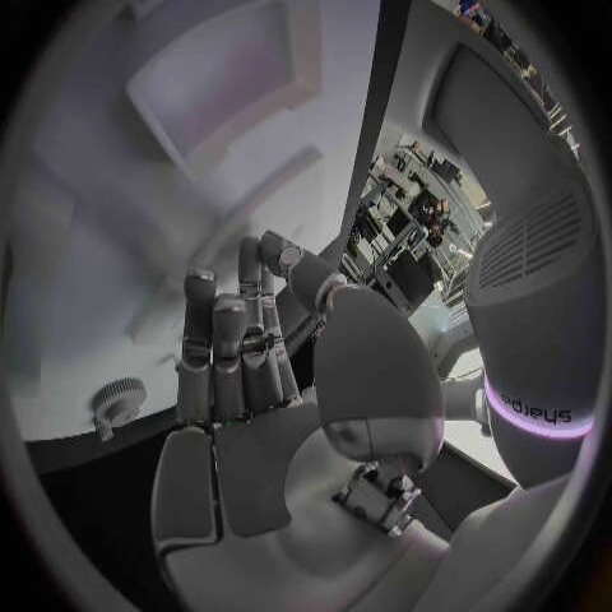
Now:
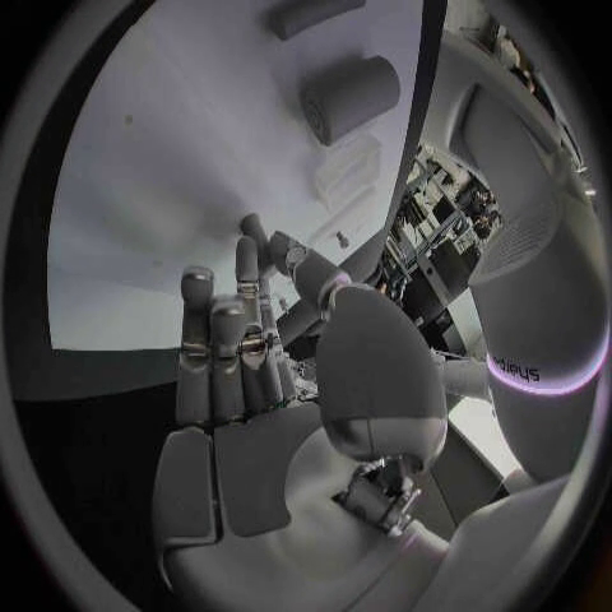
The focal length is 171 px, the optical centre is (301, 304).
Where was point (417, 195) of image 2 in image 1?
[372, 209]
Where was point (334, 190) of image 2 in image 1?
[217, 138]
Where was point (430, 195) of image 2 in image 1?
[382, 210]
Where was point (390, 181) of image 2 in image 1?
[347, 154]
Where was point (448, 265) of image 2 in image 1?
[405, 277]
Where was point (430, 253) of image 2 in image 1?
[387, 266]
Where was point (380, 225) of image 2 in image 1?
[333, 232]
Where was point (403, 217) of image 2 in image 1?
[358, 232]
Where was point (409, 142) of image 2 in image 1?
[377, 89]
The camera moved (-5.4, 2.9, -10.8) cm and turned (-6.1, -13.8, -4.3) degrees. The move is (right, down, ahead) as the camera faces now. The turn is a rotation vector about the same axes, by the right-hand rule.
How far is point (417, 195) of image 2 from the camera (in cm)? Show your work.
Same point in image 1: (372, 209)
Lens distortion: too large to triangulate
Depth by eye ≈ 105.2 cm
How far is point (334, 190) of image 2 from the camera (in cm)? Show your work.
Same point in image 1: (217, 138)
Lens distortion: too large to triangulate
Depth by eye ≈ 16.6 cm
